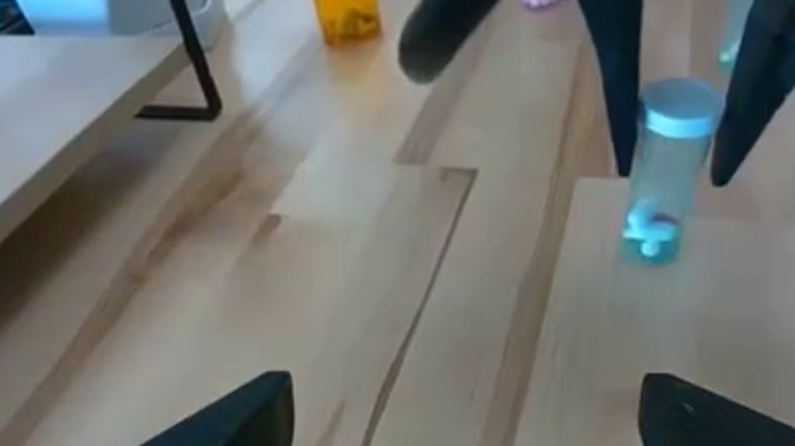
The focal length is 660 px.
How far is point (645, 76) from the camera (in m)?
0.339
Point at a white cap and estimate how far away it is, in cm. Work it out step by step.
Location: (680, 100)
Edge pixels: (643, 108), (720, 108)
Size in the image = 720 − 643 = 77 px
True size ≈ 2.3 cm
Depth = focal length × true size ÷ size in the image = 660 × 2.3 ÷ 77 = 19.7 cm
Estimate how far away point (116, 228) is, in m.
0.305
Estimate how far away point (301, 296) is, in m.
0.259
